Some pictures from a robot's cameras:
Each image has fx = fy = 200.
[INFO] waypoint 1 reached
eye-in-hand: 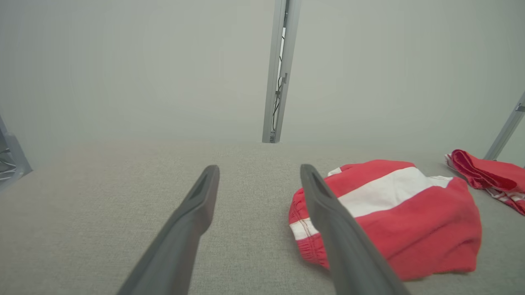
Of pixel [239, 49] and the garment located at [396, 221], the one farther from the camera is pixel [239, 49].
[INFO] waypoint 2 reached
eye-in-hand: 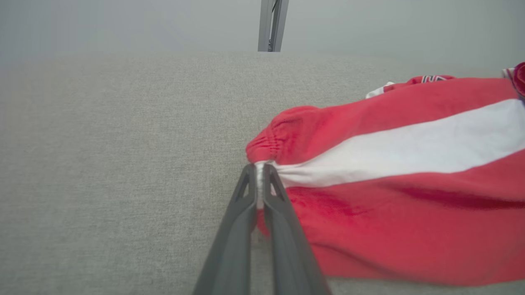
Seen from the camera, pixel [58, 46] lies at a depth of 0.52 meters.
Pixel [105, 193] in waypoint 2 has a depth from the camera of 0.14 meters.
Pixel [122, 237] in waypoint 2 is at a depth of 0.12 meters.
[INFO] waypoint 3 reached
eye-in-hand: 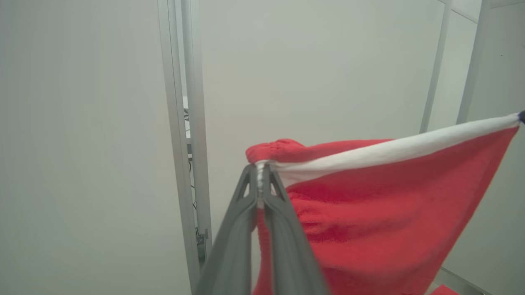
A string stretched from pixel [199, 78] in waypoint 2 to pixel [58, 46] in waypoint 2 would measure 0.56 meters.
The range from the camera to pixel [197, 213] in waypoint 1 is 0.07 meters.
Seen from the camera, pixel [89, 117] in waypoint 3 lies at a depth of 0.37 meters.
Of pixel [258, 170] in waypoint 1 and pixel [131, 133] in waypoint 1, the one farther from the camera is pixel [131, 133] in waypoint 1.
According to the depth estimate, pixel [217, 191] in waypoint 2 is 0.15 meters from the camera.
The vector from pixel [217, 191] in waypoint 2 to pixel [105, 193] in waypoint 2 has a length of 0.08 meters.
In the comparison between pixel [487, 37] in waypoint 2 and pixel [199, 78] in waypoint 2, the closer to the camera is pixel [199, 78] in waypoint 2.
